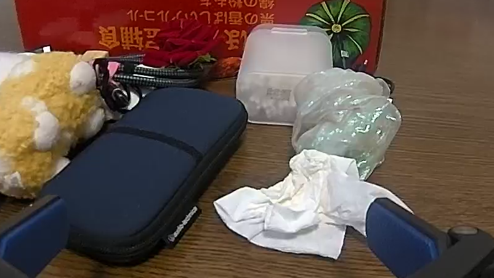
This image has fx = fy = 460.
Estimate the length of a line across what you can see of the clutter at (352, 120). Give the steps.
True span ≈ 6.1 cm
Edge pixels: (294, 96), (393, 138)
Span in the image = sqrt((393 - 294)^2 + (138 - 96)^2) = 108 px
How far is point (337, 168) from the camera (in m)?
0.217
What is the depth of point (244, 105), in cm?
30.0
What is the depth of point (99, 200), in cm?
20.5
